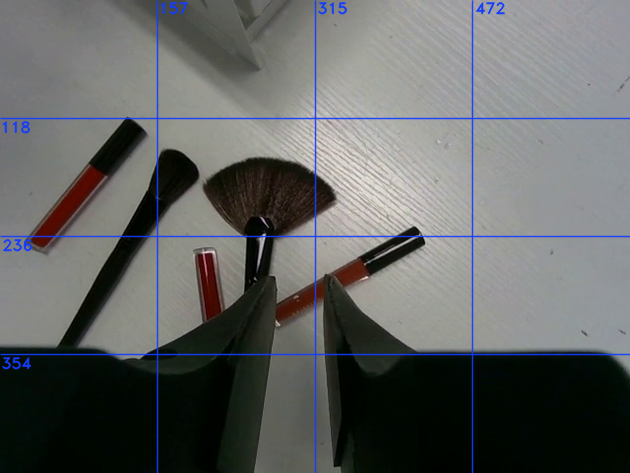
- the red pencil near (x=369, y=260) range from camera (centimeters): 23.1
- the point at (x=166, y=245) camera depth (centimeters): 24.7
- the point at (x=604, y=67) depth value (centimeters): 23.7
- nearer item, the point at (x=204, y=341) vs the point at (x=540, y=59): point at (x=204, y=341)
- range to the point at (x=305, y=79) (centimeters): 24.8
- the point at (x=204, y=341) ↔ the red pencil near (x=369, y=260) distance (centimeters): 15.7
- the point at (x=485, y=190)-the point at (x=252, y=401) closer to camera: point at (x=252, y=401)
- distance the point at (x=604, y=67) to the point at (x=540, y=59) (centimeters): 3.9
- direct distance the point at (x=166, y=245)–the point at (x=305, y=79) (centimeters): 14.0
